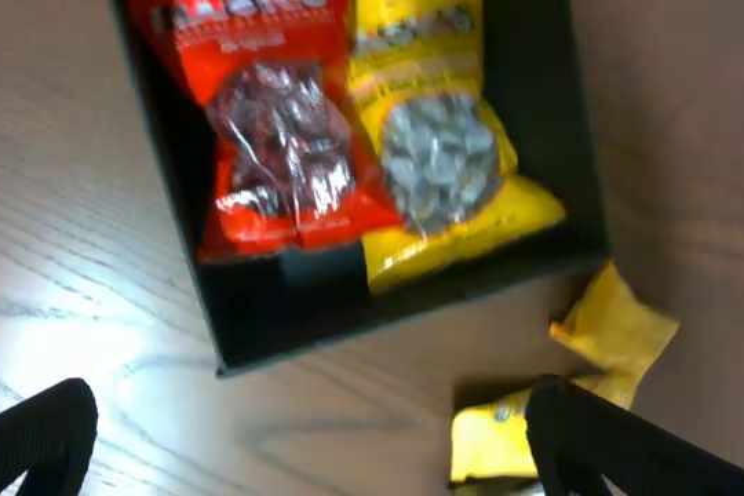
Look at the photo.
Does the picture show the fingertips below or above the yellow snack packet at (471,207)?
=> below
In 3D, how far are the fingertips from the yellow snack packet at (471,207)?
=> 7.3 inches
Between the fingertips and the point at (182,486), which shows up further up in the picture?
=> the fingertips
